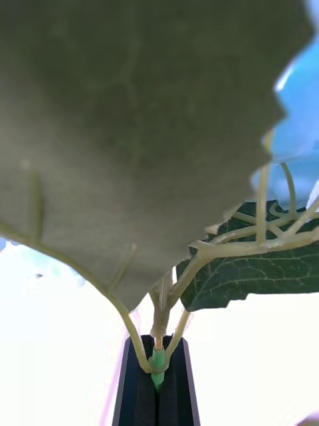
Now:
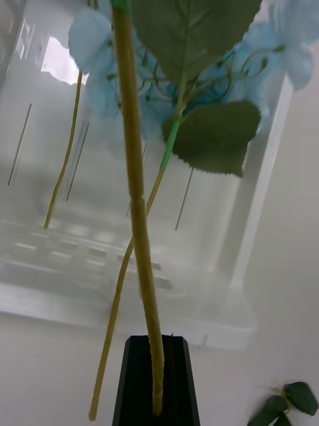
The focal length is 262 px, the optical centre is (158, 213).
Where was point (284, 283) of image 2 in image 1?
out of view
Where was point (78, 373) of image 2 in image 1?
out of view
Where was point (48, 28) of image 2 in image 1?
out of view
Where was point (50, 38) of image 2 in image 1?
out of view
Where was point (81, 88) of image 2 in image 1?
out of view
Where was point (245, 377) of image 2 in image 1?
out of view
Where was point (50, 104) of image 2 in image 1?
out of view
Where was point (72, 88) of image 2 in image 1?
out of view
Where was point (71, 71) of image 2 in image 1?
out of view
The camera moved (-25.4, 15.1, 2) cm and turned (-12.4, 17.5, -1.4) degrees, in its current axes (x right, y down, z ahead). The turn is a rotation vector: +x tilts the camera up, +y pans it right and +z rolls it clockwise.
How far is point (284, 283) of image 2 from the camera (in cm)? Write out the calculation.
Same point in image 1: out of view, so can't triangulate
Estimated depth ≈ 30.7 cm
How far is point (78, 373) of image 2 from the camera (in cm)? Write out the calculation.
Same point in image 1: out of view, so can't triangulate
Estimated depth ≈ 26.2 cm
